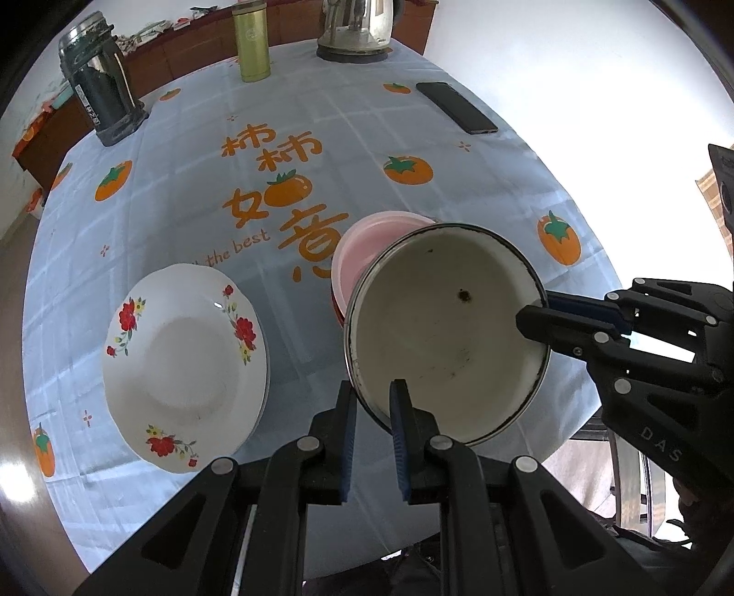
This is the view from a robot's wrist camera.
Tell me the distance between the camera and the flowered plate at [184, 376]. Answer: 20.9 cm
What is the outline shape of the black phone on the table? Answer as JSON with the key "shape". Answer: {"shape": "rectangle"}
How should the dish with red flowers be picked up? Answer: Gently, by its rim
How far is it from the spot at [184, 193] over to the spot at pixel [350, 104]? Answer: 28.1 cm
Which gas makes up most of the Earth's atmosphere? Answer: Nitrogen
distance from the flowered plate at [184, 376] to the spot at pixel [314, 331]? Answer: 13.0 cm
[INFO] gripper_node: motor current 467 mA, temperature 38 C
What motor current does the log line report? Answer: 467 mA
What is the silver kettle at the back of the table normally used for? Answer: Boiling water
